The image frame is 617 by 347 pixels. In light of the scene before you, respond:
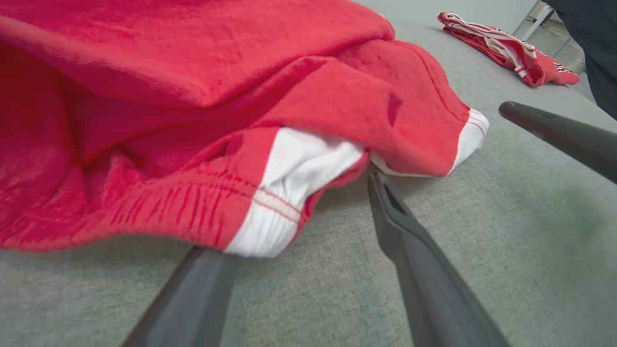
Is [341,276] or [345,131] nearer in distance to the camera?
[345,131]

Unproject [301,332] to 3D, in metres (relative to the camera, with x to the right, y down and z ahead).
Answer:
(-0.003, 0.062, 0.100)

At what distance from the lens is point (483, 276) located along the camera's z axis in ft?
0.450

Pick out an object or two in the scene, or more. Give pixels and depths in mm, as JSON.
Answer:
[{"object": "garment", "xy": [179, 91], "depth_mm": 84}, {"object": "jersey", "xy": [505, 48], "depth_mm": 352}]

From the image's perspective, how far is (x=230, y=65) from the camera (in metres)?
0.093

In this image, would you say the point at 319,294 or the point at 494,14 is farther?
the point at 494,14

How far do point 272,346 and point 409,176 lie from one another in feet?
0.384

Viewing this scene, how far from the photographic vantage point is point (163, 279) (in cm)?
9.6

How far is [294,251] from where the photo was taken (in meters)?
0.116

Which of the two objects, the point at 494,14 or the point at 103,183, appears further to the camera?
the point at 494,14

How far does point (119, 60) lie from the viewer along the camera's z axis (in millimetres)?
78

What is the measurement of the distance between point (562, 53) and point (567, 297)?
1.574m

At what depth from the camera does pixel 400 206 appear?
0.088 meters

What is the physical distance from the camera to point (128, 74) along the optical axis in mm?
79

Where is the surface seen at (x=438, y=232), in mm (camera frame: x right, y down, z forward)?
(73, 33, 144)

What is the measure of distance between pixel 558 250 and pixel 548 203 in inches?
1.56

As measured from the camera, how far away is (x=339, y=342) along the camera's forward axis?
0.336ft

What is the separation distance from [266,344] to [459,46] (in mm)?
440
